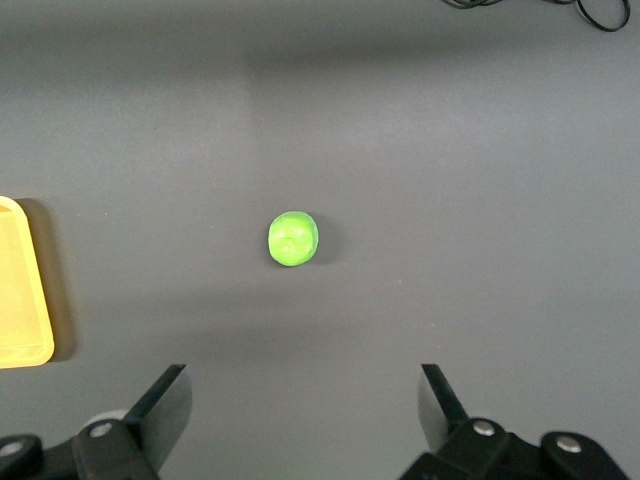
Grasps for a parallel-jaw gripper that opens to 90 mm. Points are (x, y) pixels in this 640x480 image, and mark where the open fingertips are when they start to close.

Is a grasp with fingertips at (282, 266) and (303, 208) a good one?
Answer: Yes

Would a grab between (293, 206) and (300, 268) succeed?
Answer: Yes

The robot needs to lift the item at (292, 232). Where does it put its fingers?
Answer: [[266, 219], [320, 256]]

